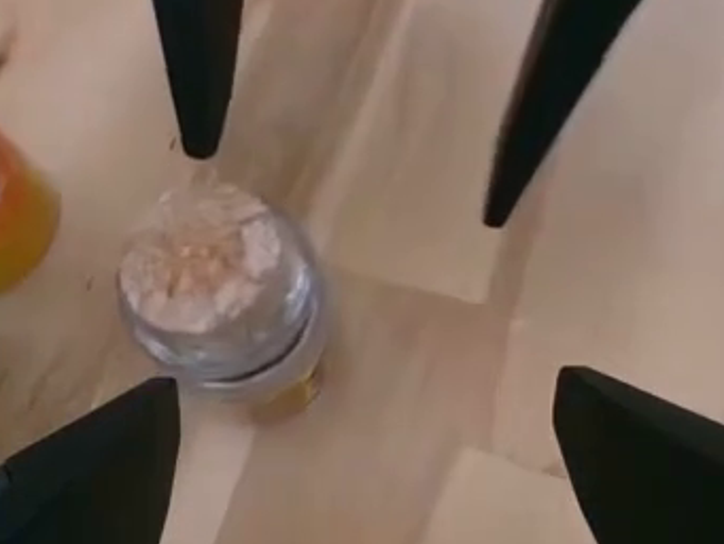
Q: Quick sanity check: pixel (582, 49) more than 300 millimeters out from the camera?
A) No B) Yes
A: A
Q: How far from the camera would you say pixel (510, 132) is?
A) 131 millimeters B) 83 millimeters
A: A
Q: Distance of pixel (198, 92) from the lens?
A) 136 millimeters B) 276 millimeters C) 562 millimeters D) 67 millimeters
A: A
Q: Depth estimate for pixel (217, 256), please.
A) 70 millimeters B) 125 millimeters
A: B
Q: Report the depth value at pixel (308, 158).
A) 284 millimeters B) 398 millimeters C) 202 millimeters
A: C
